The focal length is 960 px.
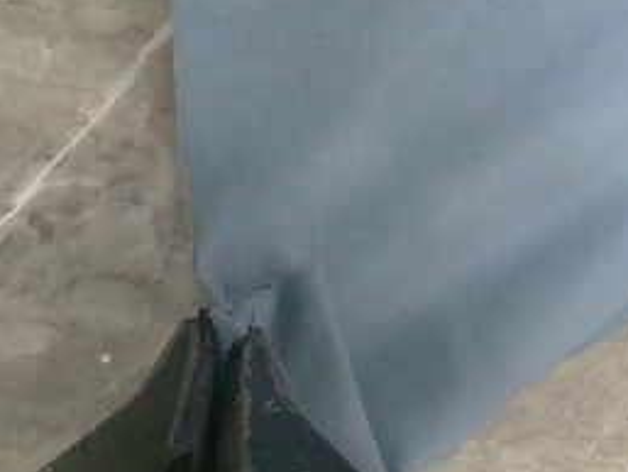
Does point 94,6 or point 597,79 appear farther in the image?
point 597,79

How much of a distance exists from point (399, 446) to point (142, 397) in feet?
0.555

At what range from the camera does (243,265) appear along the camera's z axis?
0.247 meters

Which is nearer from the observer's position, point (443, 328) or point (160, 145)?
point (160, 145)

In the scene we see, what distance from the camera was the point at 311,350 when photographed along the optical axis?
0.252 metres

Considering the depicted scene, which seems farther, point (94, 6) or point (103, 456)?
point (94, 6)

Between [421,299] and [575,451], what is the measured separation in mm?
85

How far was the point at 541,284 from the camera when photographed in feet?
0.893

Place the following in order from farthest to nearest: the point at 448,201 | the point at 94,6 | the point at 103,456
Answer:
the point at 448,201 → the point at 94,6 → the point at 103,456

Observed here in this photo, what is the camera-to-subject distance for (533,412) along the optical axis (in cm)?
29.8

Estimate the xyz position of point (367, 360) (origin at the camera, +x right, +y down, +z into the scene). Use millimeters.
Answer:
(14, 34, 262)

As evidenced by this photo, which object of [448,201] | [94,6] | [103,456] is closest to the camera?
[103,456]

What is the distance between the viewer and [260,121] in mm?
243

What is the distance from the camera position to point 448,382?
0.269 m

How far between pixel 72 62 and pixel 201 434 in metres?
0.151

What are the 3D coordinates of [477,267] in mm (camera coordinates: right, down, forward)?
(45, 9, 266)

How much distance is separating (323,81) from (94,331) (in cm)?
8.8

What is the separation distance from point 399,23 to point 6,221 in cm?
11.2

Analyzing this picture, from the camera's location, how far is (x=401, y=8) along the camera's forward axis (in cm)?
24.9

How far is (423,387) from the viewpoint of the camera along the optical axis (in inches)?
10.52

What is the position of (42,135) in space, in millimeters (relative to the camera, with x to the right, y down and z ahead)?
(-67, -25, 232)

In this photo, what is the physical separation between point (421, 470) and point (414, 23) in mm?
125

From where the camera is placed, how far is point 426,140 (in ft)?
0.840
